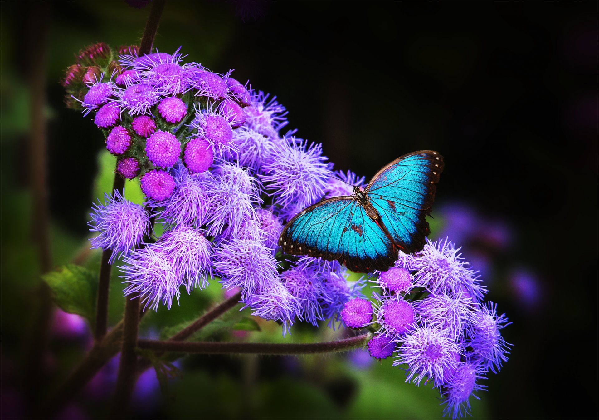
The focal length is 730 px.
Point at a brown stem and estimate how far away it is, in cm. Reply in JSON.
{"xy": [257, 346], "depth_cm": 33.7}
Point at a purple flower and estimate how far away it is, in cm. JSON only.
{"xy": [444, 270], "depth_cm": 34.0}
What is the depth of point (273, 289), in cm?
32.0
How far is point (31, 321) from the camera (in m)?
0.449
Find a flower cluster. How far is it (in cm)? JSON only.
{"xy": [207, 186], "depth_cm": 32.6}
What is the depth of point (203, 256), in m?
0.318
